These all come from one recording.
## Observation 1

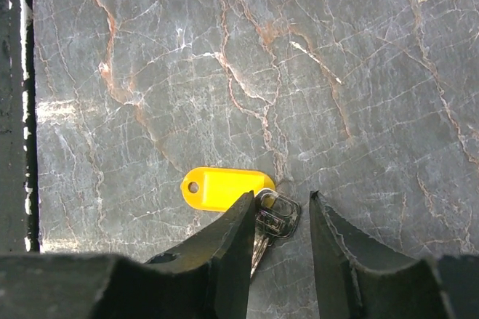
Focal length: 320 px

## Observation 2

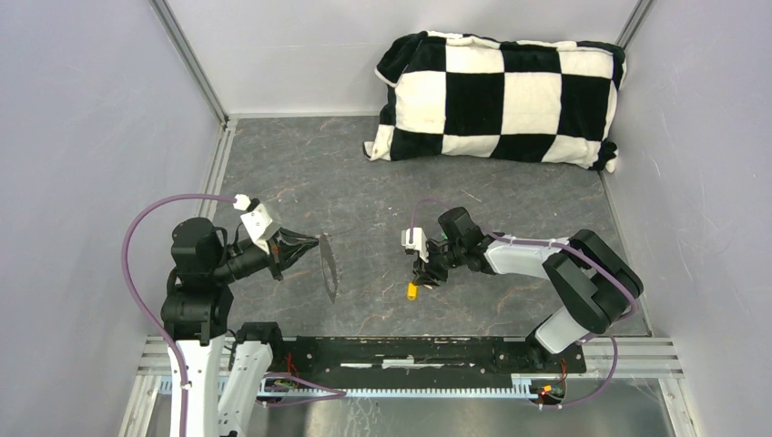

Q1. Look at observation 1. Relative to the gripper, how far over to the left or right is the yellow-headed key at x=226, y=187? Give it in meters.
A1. 0.028 m to the left

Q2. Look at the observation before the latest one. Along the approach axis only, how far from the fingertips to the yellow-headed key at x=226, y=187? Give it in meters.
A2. 0.008 m

